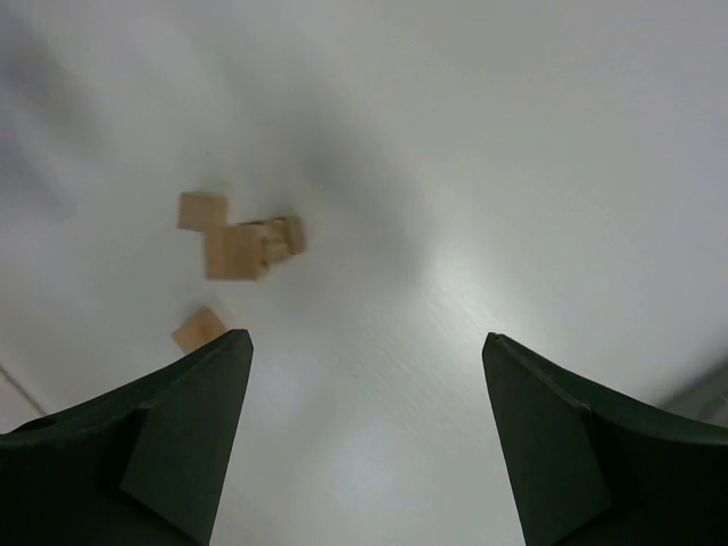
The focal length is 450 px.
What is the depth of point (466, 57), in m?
0.363
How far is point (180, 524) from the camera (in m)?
0.095
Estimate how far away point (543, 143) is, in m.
0.371
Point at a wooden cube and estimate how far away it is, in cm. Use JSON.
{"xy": [203, 211], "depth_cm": 35.9}
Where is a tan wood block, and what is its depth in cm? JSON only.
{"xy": [233, 247], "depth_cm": 24.3}
